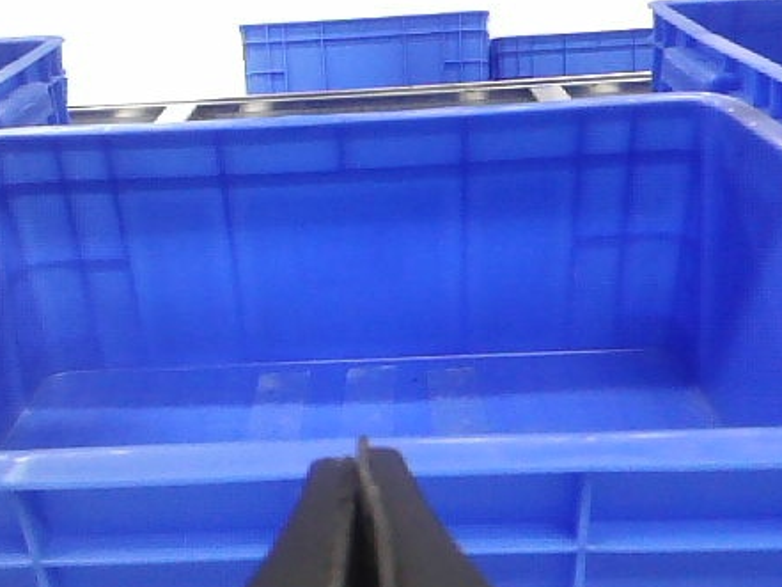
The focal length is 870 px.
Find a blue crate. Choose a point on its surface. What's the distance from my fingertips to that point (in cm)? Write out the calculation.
Where the fingertips would meet: at (363, 520), depth ≈ 11.7 cm
Blue crate: at (410, 48), depth ≈ 149.3 cm
Ahead = object depth − fingertip depth = 149.3 − 11.7 = 137.6 cm
Right of the fingertips ≈ 11.6 cm
Down from the fingertips ≈ -42.9 cm
Distance = √(ahead² + right² + down²) = √(137.6² + 11.6² + (-42.9)²) = 144.6 cm
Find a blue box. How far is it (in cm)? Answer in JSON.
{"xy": [706, 54], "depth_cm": 63.5}
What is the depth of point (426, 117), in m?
0.486
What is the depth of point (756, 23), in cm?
77.3
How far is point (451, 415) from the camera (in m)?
0.496
